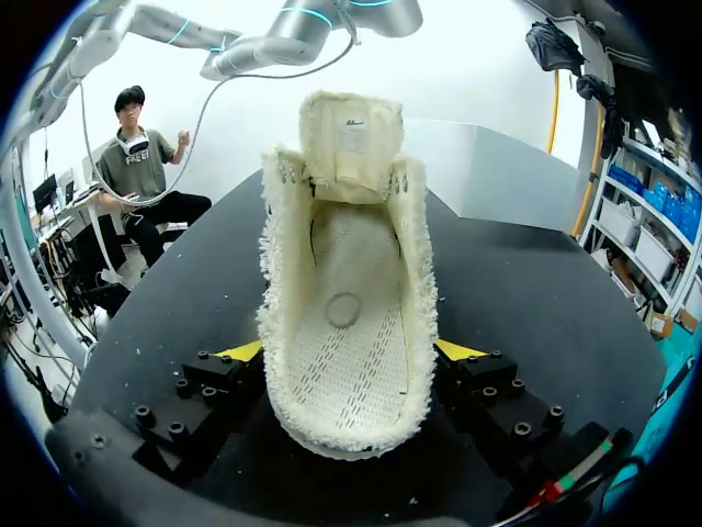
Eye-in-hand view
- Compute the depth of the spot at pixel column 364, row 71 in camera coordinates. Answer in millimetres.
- 1089 mm
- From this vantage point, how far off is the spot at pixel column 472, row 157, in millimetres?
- 264 mm
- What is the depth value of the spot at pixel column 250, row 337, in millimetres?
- 130 mm
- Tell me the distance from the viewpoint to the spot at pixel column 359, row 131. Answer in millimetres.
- 151 mm
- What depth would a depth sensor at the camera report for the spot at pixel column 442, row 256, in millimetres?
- 225 mm
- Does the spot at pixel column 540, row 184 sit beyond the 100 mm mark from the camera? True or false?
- true
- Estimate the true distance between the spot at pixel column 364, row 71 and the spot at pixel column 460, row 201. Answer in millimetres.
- 1349 mm
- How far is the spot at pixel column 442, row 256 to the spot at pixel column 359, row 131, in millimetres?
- 146 mm
